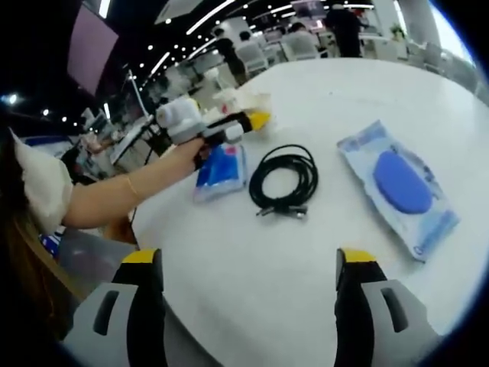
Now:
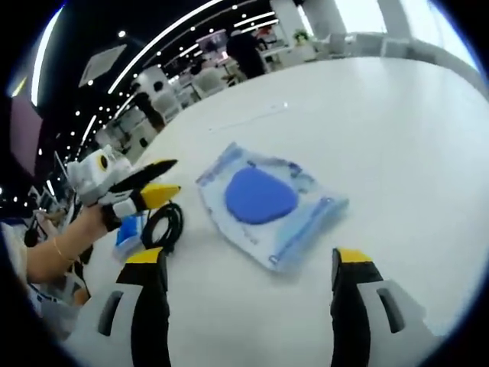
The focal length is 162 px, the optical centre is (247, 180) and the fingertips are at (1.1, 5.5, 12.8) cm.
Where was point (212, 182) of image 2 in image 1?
[357, 151]
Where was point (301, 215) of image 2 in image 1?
[433, 218]
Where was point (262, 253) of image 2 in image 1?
[410, 241]
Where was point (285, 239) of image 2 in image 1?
[424, 235]
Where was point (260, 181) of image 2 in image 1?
[405, 171]
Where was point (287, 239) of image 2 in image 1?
[426, 235]
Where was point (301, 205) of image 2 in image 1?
[433, 208]
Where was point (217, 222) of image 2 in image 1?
[370, 197]
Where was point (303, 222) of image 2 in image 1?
[435, 225]
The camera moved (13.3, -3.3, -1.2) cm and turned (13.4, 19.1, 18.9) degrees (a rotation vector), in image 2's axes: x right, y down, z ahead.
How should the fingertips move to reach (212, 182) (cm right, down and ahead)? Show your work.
In image 1: (357, 151)
Lens distortion: too large to triangulate
Estimated depth ≈ 26.5 cm
Right of the camera = (x − centre x) × depth / focal length = (212 − 247) × 26.5 / 162 = -5.7 cm
Down from the camera = (y − centre y) × depth / focal length = (182 − 180) × 26.5 / 162 = 0.3 cm
Offset = (right, down, depth) − fingertips = (-5.7, 0.3, 26.5) − (1.1, 5.5, 12.8) = (-6.8, -5.2, 13.7) cm
Between the fingers? no
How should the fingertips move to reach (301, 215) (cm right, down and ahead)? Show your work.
In image 1: (433, 218)
Lens distortion: too large to triangulate
Estimated depth ≈ 16.1 cm
Right of the camera ≈ 5.6 cm
Down from the camera ≈ 3.7 cm
Offset = (right, down, depth) − fingertips = (5.6, 3.7, 16.1) − (1.1, 5.5, 12.8) = (4.5, -1.8, 3.3) cm
Between the fingers? no
